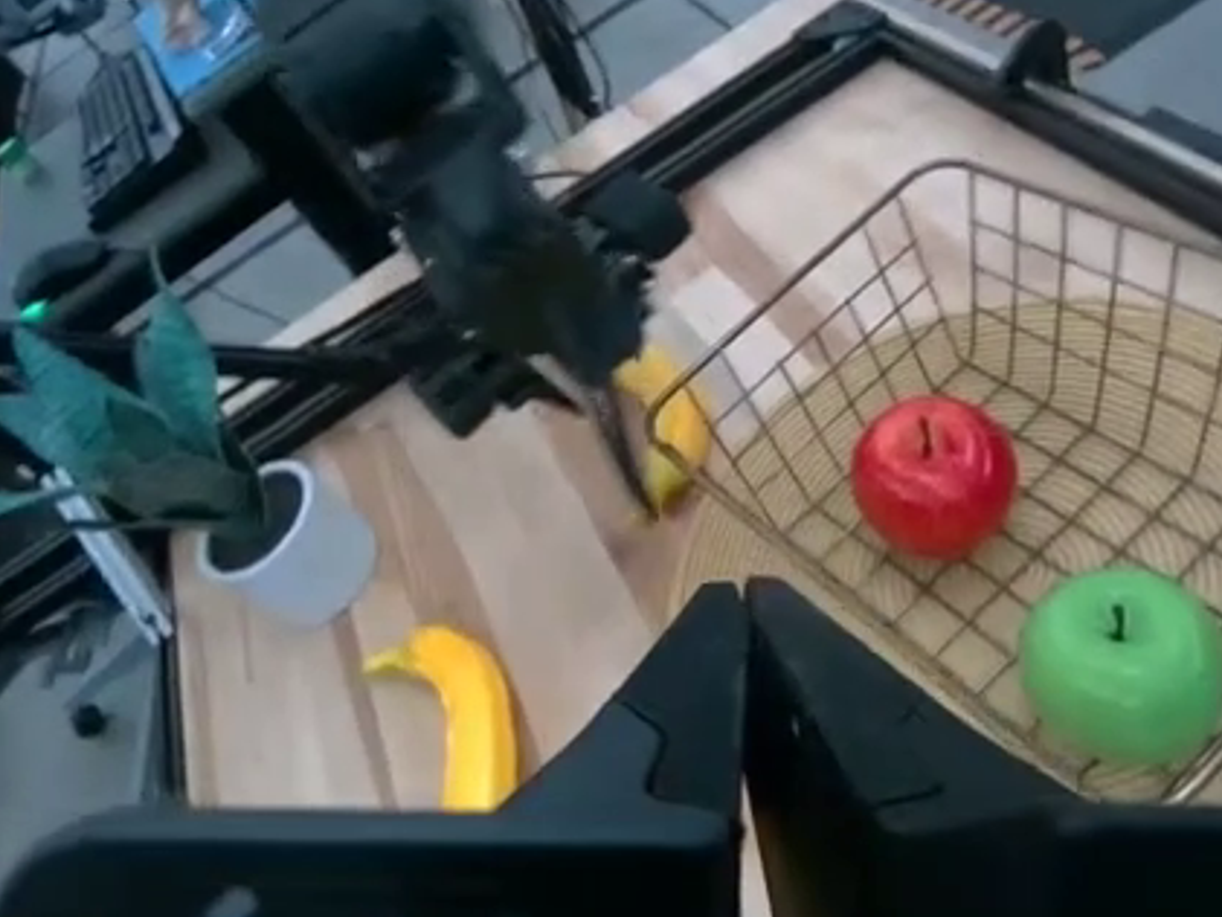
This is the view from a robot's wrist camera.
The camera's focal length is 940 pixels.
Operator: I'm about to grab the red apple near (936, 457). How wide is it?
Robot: about 7.9 centimeters
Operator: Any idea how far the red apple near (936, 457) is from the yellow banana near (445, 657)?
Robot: about 31.1 centimeters
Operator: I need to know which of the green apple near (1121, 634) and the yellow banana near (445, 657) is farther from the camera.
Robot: the yellow banana
